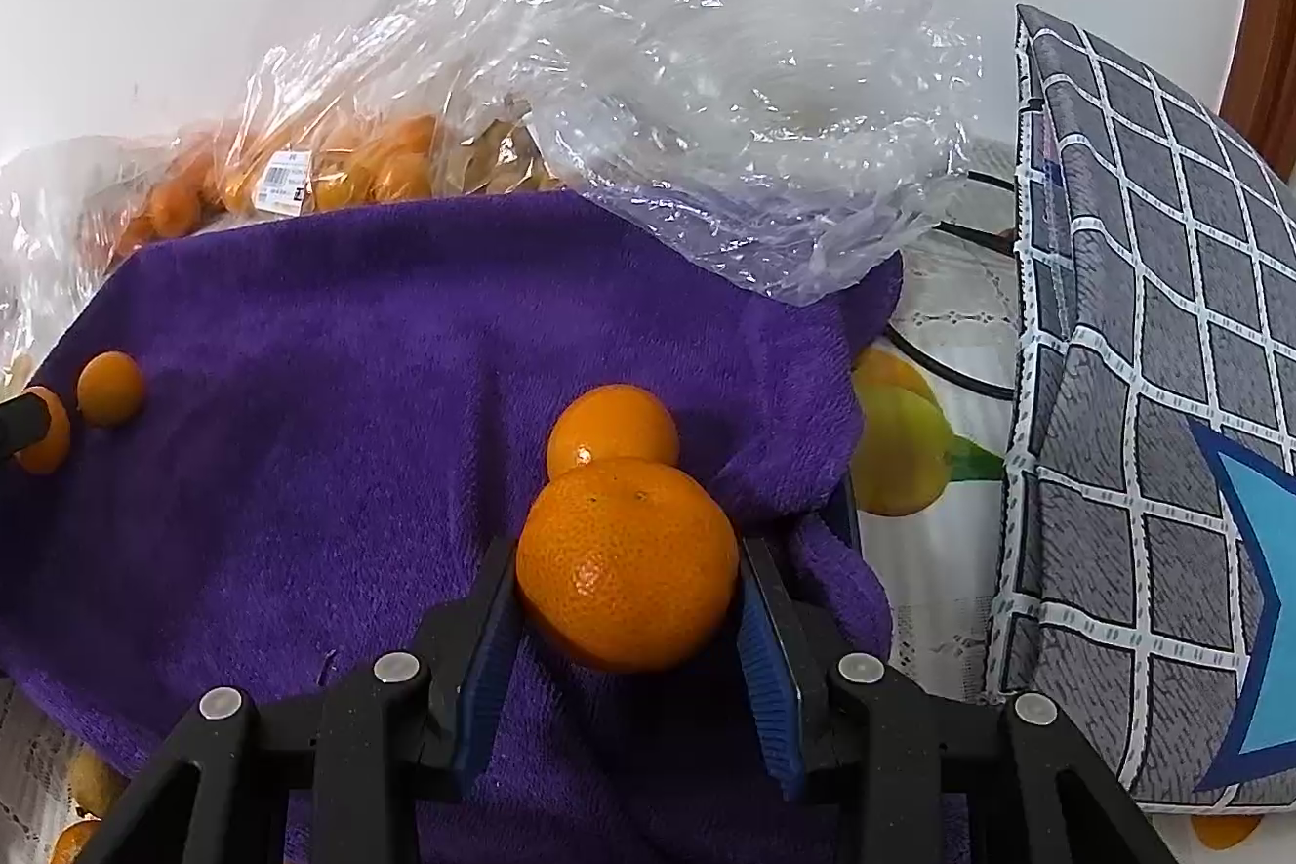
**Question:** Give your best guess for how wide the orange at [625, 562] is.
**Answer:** 4.0 centimeters

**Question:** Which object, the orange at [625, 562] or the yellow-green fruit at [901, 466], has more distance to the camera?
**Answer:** The yellow-green fruit

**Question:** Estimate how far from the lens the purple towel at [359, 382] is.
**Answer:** 20.0 centimeters

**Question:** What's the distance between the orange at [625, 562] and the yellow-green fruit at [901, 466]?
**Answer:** 10.1 centimeters

